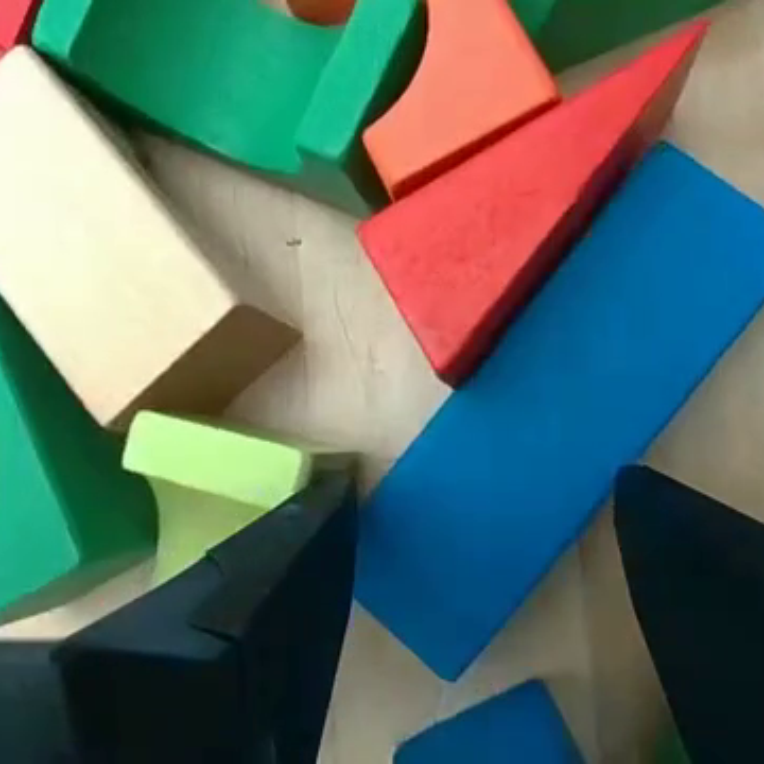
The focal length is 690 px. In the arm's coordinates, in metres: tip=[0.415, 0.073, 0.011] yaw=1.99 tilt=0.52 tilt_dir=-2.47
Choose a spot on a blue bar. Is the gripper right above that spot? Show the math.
Blue bar: at (561, 425)
Where the gripper would land: (491, 509)
Gap right in the picture ~ 0.011 m
Gap up in the picture ~ 0.013 m
Picture right, in the arm's axes = (cos(yaw), sin(yaw)) = (cos(1.99), sin(1.99)) = (-0.407, 0.913)
Picture up, in the arm's axes = (-sin(yaw), cos(yaw)) = (-0.913, -0.407)
Move = gap right * picture right + gap up * picture up = 0.011 * (-0.407, 0.913) + 0.013 * (-0.913, -0.407) = (-0.016, 0.005) m
Goal = tip + move = (0.415, 0.073) + (-0.016, 0.005) = (0.399, 0.078) m
Length of the move = sqrt((-0.016)**2 + 0.005**2) = 0.017 m
Lined up (within 0.02 m)? 0.017 < 0.02, so yes
